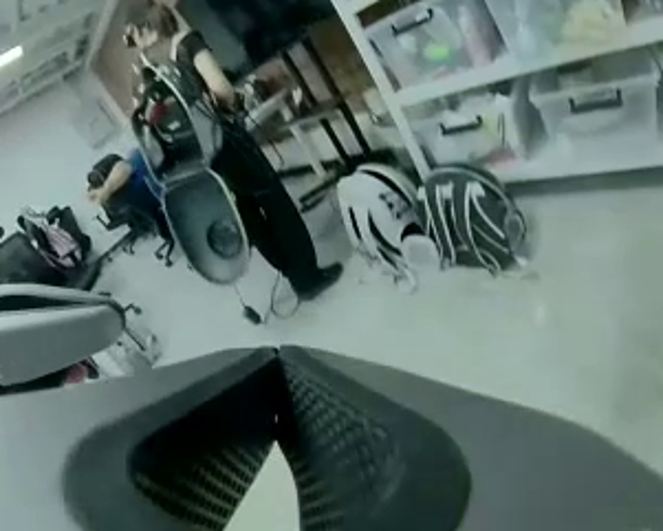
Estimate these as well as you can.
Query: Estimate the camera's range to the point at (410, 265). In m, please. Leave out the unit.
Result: 1.42
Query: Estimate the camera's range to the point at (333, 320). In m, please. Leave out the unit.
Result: 1.49
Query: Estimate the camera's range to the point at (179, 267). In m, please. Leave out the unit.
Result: 2.84
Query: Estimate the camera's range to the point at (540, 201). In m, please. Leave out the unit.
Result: 1.32
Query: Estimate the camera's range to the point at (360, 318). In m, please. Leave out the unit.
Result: 1.42
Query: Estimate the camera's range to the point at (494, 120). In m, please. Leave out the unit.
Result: 1.14
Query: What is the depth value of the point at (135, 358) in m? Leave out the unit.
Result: 1.75
